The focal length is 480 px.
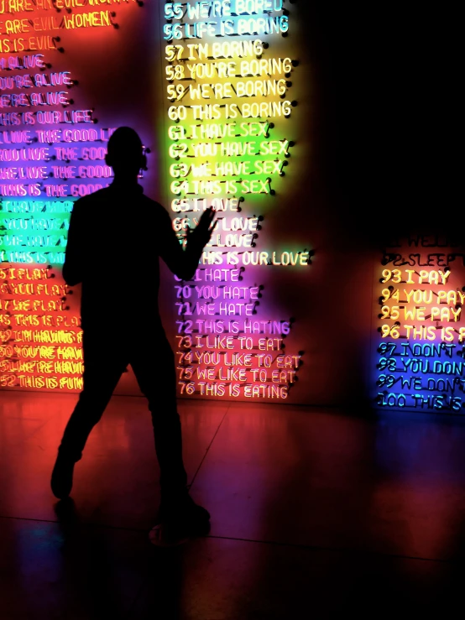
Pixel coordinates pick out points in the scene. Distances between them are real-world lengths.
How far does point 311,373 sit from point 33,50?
3.54 metres

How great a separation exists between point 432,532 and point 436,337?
1673 mm

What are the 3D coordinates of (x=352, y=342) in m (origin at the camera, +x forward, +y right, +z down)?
(3.92, 0.98, 0.27)

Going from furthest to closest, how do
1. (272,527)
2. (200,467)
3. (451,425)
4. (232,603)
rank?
1. (451,425)
2. (200,467)
3. (272,527)
4. (232,603)

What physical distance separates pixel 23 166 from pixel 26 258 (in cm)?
79

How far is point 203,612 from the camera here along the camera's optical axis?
1.99m

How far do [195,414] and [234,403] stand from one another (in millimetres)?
385

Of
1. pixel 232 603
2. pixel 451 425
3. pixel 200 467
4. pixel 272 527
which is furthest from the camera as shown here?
pixel 451 425

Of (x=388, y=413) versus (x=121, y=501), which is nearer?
(x=121, y=501)

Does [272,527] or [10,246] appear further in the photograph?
[10,246]

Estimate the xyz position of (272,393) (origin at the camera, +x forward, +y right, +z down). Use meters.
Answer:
(4.07, 0.34, 0.71)

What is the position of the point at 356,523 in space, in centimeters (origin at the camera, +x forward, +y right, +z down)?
(252, 65, 113)

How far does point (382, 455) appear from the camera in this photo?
324 cm

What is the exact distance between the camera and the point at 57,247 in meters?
4.14

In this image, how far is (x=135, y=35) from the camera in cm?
377

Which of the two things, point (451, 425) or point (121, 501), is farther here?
point (451, 425)

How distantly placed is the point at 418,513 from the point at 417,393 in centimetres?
139

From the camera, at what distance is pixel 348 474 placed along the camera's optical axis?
300 cm

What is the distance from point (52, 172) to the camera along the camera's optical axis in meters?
4.05

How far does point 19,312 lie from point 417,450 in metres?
3.50

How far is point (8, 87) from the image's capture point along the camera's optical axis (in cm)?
402

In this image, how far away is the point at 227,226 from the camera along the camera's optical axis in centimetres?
388

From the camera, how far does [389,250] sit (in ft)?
12.2
